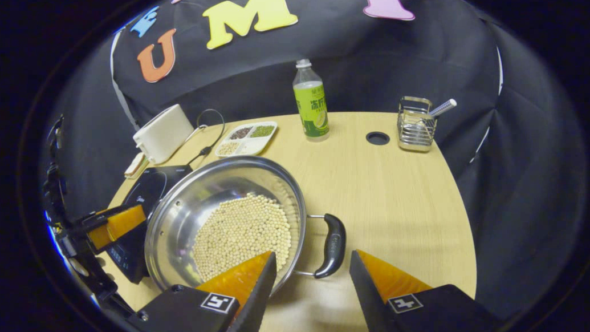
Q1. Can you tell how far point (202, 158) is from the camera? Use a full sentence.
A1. The estimated depth of point (202, 158) from the camera is 20.2 inches.

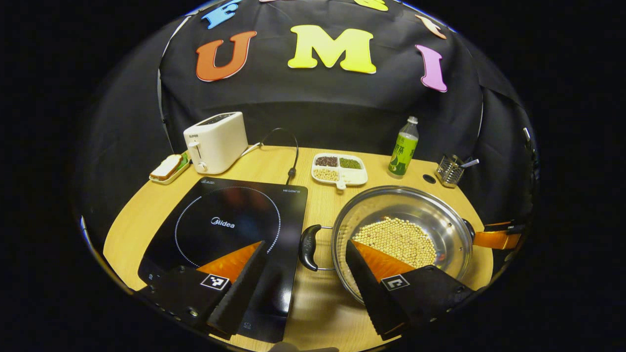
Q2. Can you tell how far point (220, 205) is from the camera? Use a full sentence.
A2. The estimated depth of point (220, 205) from the camera is 9.5 inches.

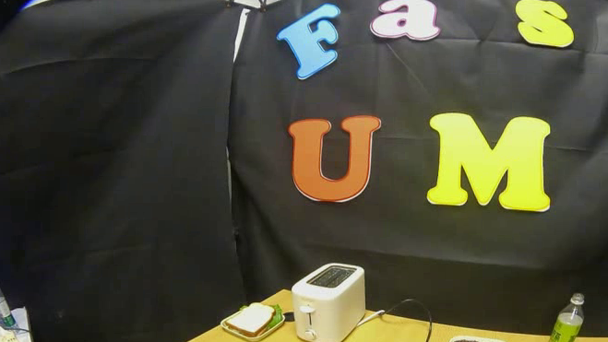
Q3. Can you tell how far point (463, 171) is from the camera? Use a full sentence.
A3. The estimated depth of point (463, 171) from the camera is 26.4 inches.

